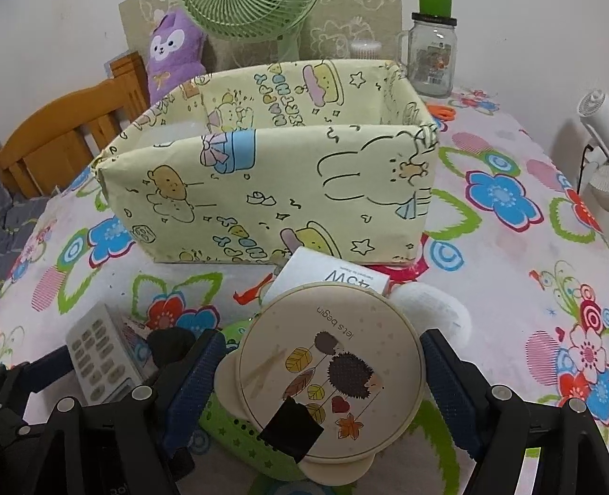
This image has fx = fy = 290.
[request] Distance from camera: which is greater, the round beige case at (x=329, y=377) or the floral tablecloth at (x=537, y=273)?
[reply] The floral tablecloth is further away.
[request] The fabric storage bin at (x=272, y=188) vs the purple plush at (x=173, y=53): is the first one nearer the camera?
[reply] yes
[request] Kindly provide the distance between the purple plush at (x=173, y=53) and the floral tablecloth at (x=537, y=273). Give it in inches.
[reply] roughly 24.6 in
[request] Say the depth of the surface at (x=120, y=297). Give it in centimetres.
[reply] 19.5 cm, roughly.
